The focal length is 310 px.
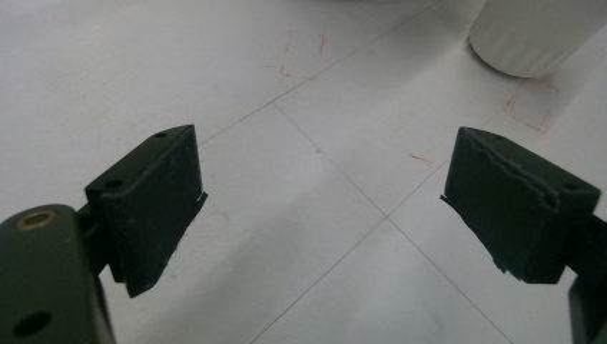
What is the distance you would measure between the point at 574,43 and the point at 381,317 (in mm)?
187

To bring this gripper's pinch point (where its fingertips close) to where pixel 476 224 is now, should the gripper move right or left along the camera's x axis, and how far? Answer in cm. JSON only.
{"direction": "right", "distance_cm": 3.8}

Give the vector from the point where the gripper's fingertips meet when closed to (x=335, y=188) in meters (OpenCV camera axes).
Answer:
(0.007, 0.002, 0.047)

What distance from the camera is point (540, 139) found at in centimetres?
18.4

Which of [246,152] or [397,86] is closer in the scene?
[246,152]

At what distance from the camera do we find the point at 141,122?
0.550 feet

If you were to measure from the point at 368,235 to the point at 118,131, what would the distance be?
0.141 metres

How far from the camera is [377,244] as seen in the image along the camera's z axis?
14.7 centimetres

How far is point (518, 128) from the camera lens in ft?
0.613

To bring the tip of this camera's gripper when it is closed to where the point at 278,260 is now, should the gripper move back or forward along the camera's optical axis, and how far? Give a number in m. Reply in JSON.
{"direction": "forward", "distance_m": 0.027}

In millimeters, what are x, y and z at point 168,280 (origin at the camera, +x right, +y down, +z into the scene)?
(-57, 46, 131)

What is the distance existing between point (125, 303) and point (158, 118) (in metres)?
0.094

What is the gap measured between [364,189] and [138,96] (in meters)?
0.137

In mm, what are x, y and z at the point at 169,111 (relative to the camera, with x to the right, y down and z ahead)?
(-74, -34, 173)

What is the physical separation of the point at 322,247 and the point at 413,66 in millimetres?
138

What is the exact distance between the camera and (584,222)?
0.064 metres

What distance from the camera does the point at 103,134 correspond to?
16.2 centimetres

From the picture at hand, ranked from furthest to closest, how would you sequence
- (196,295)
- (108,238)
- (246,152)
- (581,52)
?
(581,52) → (246,152) → (196,295) → (108,238)

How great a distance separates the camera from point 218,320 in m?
0.126

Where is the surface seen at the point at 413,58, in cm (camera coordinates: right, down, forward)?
(7.5, -7.7, 20.9)

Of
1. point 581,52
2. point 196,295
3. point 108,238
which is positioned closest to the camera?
point 108,238

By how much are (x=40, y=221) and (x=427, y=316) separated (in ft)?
0.455

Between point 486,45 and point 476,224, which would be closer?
point 476,224

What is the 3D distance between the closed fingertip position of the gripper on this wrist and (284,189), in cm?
4.8

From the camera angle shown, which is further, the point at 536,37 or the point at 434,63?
the point at 434,63

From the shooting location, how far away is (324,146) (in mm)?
171

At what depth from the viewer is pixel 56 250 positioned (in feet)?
0.183
